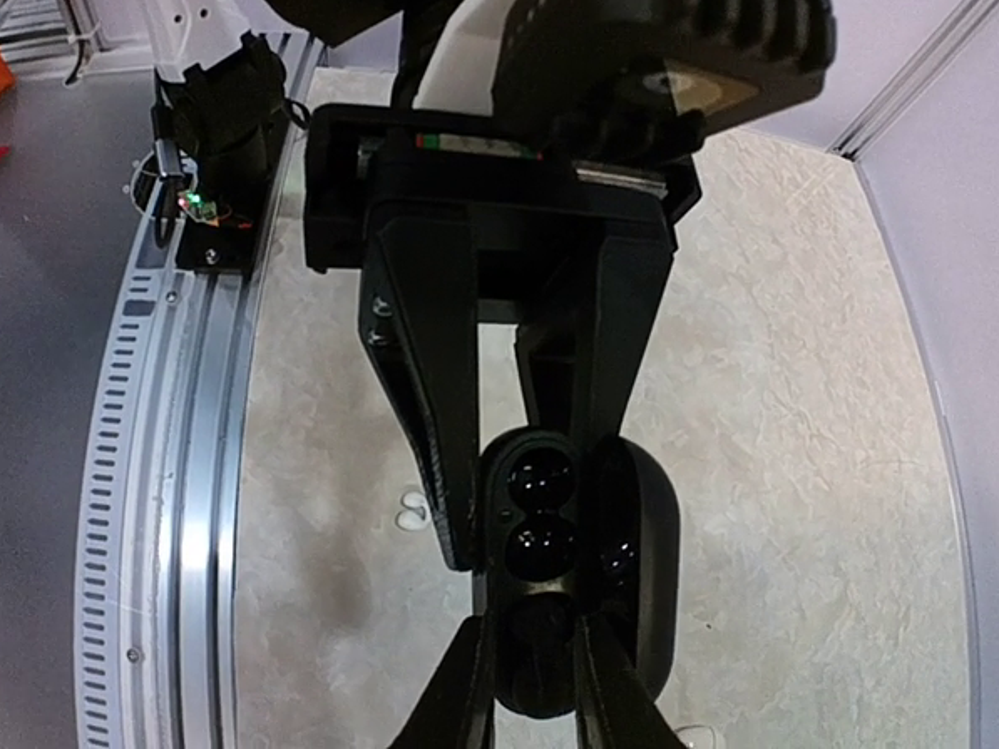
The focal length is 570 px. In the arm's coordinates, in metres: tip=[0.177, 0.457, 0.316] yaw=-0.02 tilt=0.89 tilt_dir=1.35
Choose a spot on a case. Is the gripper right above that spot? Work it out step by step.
Case: at (541, 509)
Where the gripper would land: (514, 633)
Error right in the image ≈ 0.005 m
Error up in the image ≈ 0.026 m
Image right, in the arm's axes = (cos(yaw), sin(yaw)) = (cos(-0.02), sin(-0.02)) = (1.000, -0.020)
Image up, in the arm's axes = (-sin(yaw), cos(yaw)) = (0.020, 1.000)
Move = error right × image right + error up × image up = 0.005 × (1.000, -0.020) + 0.026 × (0.020, 1.000) = (0.006, 0.026) m
Target = tip + move = (0.177, 0.457) + (0.006, 0.026) = (0.183, 0.483) m
Distance to move = √(0.006² + 0.026²) = 0.027 m
Lined up (within 0.02 m)? 0.027 ≥ 0.02, so no
